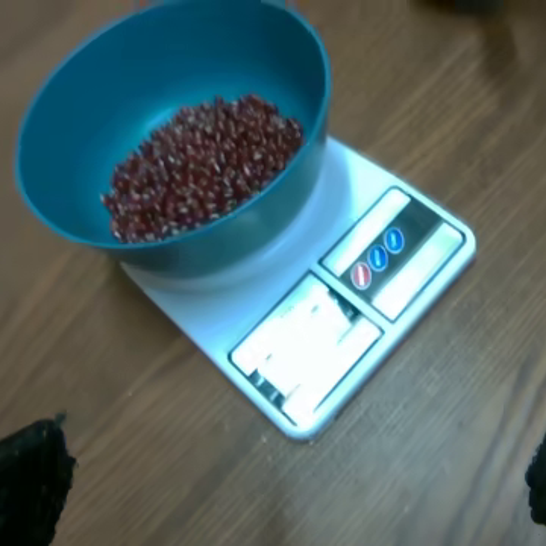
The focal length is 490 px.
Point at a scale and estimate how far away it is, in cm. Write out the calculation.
Position in the image: (298, 319)
Endpoints: (211, 360), (390, 175)
Span in pixels = sqrt((390 - 211)^2 + (360 - 175)^2) = 257 px
Real span ≈ 15.1 cm
Depth = focal length * real span / span in pixels = 490 * 15.1 / 257 = 28.8 cm
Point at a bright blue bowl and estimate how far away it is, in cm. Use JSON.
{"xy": [193, 50], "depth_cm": 30.4}
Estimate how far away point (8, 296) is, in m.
0.341
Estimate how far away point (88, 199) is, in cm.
28.5
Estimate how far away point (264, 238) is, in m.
0.250
